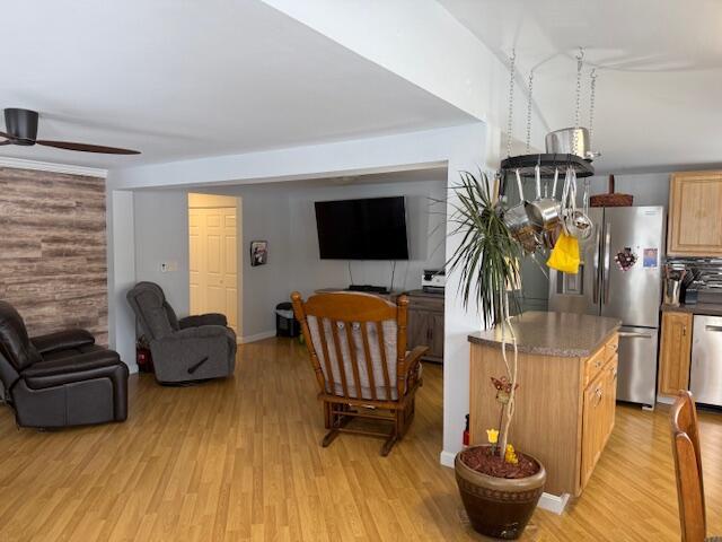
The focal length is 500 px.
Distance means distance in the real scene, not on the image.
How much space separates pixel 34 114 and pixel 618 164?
511cm

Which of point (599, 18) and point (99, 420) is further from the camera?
point (99, 420)

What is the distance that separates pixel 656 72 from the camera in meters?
2.82

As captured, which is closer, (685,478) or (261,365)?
(685,478)

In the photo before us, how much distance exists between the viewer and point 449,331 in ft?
10.4

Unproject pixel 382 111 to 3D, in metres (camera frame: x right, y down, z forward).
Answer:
(0.12, -0.85, 2.69)

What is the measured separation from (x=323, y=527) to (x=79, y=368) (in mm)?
2310

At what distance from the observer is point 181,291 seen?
5.98 m

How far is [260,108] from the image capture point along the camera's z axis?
2.73 m

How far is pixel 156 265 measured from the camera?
569cm

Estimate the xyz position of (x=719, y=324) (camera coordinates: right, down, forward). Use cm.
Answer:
(300, 45, 423)

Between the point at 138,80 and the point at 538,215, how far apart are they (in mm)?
2034

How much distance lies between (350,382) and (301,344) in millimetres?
3328

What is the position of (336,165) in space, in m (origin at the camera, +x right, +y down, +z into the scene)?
(-0.17, -0.75, 3.59)

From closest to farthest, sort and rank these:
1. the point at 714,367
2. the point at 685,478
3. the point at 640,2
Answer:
the point at 685,478
the point at 640,2
the point at 714,367

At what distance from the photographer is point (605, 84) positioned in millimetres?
3037

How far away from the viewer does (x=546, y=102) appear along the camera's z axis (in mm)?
3465

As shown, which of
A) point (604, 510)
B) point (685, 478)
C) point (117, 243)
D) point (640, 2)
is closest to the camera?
point (685, 478)

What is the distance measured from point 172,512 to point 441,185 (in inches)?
191

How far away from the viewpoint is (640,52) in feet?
8.39

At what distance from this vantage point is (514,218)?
2678 mm

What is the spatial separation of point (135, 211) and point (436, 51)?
418 centimetres
